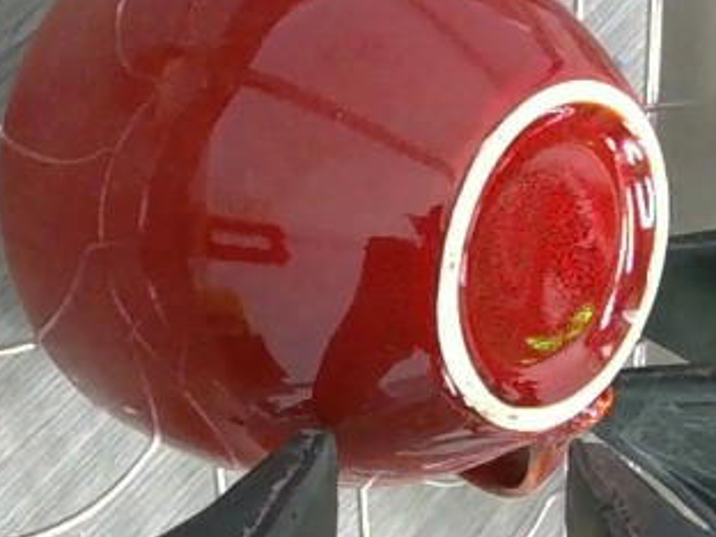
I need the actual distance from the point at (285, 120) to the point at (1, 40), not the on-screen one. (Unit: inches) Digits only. 4.4
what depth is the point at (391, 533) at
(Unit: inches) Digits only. 13.2
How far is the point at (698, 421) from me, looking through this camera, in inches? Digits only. 8.0
